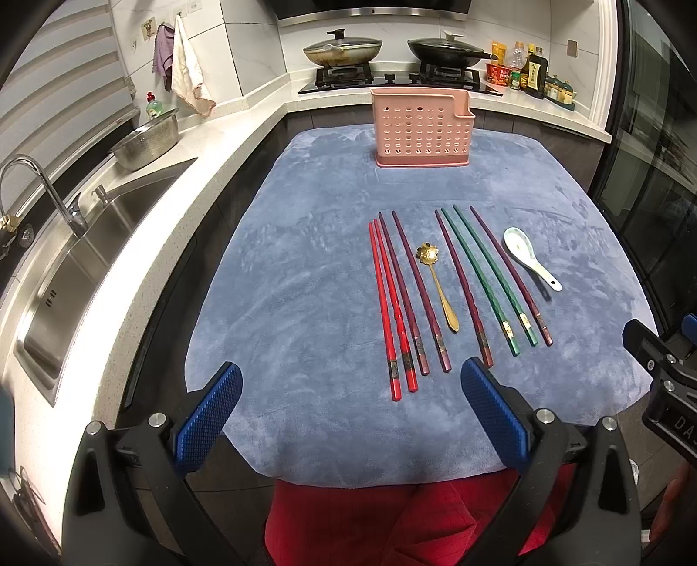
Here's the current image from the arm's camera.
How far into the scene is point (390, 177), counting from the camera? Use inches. 17.7 in
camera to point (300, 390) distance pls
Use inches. 9.7 in
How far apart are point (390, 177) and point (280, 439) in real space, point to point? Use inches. 17.0 in
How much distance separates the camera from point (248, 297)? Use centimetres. 32.2 cm
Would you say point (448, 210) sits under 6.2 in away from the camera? No
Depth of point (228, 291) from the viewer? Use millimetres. 334 mm
